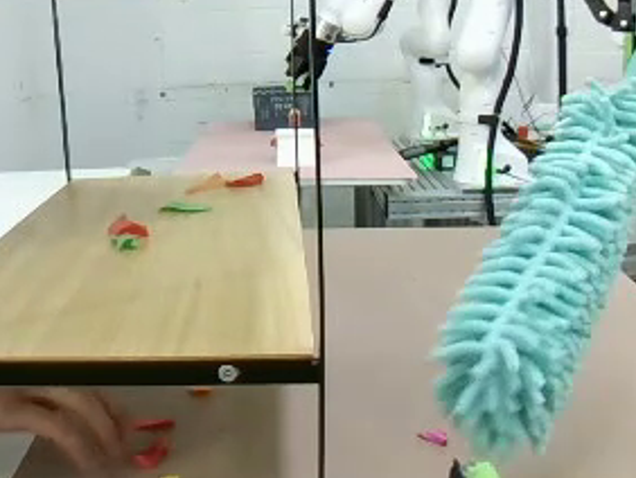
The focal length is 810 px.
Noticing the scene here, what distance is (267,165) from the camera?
1981 mm

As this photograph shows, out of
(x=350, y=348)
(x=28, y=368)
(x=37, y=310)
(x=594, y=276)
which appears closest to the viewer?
(x=28, y=368)

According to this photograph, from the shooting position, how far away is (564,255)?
1.367 ft

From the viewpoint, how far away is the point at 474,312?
40.3cm

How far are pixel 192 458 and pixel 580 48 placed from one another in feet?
10.98

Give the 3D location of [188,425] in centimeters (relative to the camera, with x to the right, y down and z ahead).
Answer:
(-9.5, 14.0, 59.3)

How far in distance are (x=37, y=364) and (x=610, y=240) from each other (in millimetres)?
302

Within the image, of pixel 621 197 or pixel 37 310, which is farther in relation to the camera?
pixel 621 197

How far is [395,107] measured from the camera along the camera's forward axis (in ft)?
11.93

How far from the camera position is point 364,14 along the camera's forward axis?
1969 millimetres

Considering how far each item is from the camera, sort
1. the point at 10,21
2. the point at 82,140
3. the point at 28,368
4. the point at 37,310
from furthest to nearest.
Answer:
the point at 82,140, the point at 10,21, the point at 37,310, the point at 28,368

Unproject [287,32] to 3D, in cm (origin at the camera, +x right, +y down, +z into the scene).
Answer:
(-11.5, -90.2, 348.8)

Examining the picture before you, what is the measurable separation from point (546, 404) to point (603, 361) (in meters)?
0.33

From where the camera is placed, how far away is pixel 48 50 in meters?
3.41

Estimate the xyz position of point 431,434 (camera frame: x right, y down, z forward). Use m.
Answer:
(0.085, 0.140, 0.577)

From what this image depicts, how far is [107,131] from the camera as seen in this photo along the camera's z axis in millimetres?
3516

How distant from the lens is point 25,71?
3326mm

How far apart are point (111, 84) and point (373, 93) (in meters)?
1.16

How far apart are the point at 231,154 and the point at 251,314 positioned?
1.84 metres

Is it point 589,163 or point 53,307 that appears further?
point 589,163

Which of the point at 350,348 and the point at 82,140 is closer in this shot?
the point at 350,348

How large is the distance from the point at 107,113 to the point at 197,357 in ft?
11.00

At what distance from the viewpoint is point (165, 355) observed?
0.32 m
